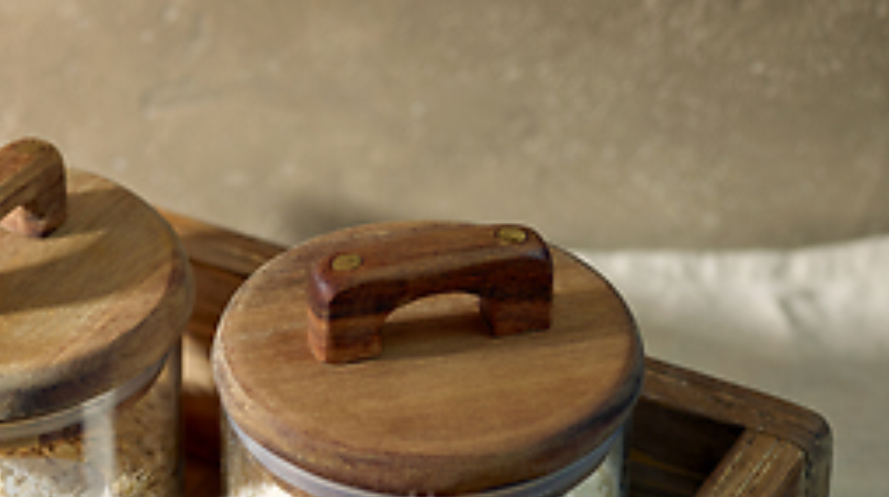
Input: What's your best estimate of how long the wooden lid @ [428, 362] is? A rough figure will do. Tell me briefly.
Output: The real-world length of the wooden lid @ [428, 362] comes to approximately 11 centimeters.
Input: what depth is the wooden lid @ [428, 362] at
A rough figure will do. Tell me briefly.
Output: The estimated depth of the wooden lid @ [428, 362] from the camera is 80 centimeters.
